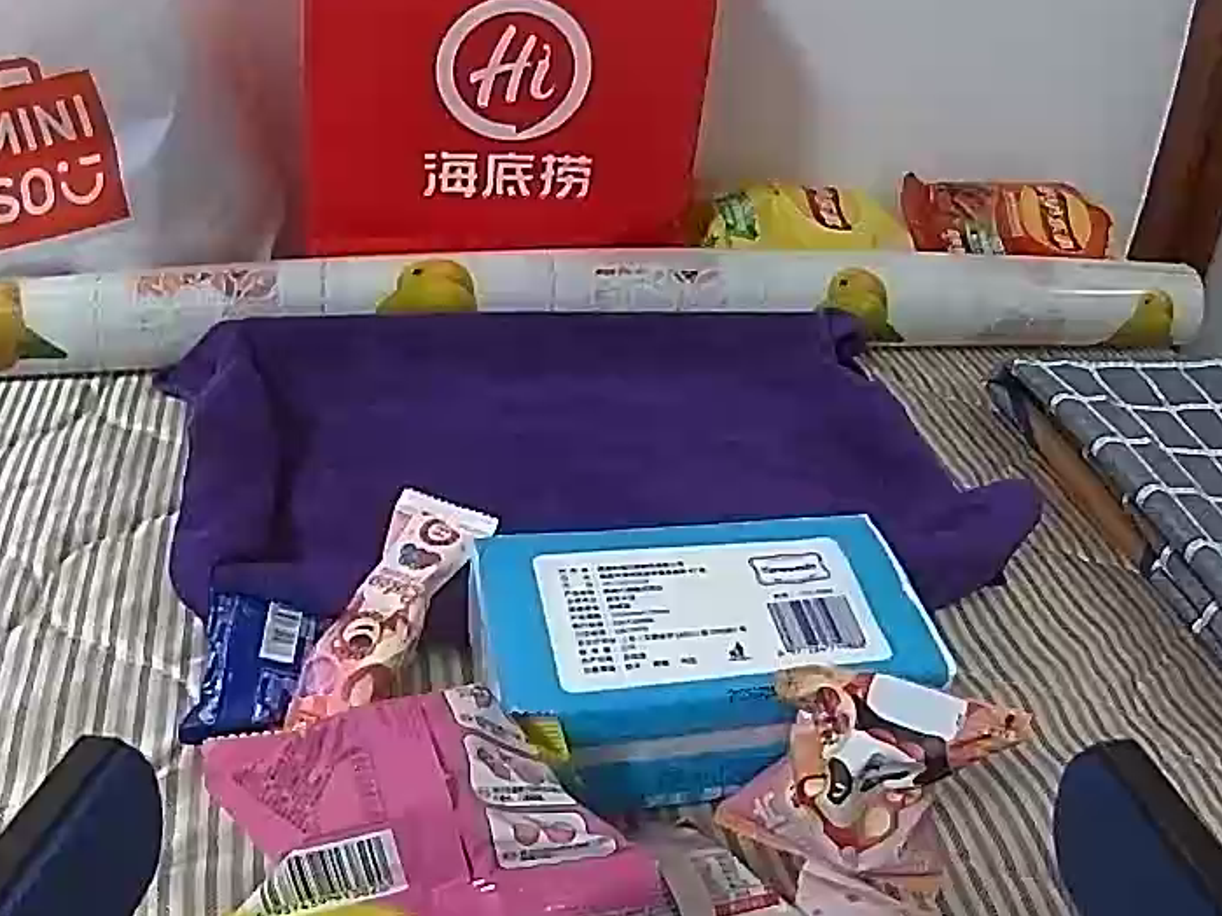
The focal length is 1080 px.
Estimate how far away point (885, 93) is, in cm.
74.2
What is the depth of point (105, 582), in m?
0.420
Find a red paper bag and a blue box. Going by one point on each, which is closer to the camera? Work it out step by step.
Red paper bag: pixel (506, 4), depth: about 53.5 cm
Blue box: pixel (651, 644), depth: about 34.6 cm
Depths: 34.6 < 53.5
Closer to the camera: blue box
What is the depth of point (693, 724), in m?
0.336
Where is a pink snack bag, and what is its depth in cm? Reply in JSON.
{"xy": [418, 810], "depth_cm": 23.5}
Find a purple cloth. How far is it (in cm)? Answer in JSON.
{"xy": [544, 422], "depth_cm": 54.8}
